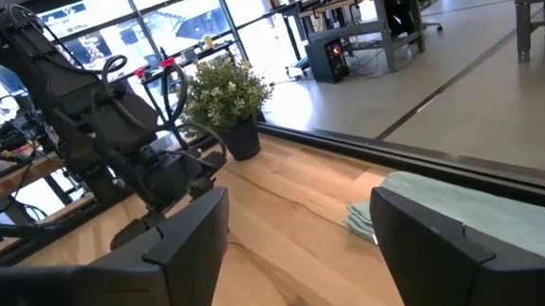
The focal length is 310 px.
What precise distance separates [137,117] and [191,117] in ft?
0.736

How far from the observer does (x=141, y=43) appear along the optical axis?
141.47 inches

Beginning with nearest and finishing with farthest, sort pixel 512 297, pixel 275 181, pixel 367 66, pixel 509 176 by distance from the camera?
pixel 512 297 < pixel 509 176 < pixel 275 181 < pixel 367 66

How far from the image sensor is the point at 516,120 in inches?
64.63

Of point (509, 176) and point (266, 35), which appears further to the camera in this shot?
point (266, 35)

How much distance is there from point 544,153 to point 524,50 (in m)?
1.152

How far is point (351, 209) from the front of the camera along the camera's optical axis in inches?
15.88

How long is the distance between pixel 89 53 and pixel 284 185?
3.853m

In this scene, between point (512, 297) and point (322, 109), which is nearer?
point (512, 297)

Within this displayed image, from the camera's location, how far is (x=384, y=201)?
0.095 metres

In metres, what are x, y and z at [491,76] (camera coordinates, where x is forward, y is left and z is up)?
(2.155, -1.591, 0.554)

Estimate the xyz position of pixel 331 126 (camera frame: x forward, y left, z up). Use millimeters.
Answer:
(2326, -450, 202)

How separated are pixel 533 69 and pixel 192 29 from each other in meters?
3.298

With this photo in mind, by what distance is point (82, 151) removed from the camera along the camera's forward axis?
64.1 cm

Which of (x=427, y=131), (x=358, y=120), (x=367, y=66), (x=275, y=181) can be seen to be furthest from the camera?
(x=367, y=66)

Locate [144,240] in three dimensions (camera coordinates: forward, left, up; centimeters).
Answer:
(6.8, 2.8, -1.9)

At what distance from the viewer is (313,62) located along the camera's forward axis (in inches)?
127.08

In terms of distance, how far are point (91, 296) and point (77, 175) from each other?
740mm

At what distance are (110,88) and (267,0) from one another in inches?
138.13

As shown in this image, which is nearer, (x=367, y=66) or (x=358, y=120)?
(x=358, y=120)

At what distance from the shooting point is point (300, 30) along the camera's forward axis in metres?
3.451

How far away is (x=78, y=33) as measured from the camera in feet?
11.242

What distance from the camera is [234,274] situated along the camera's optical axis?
1.258ft
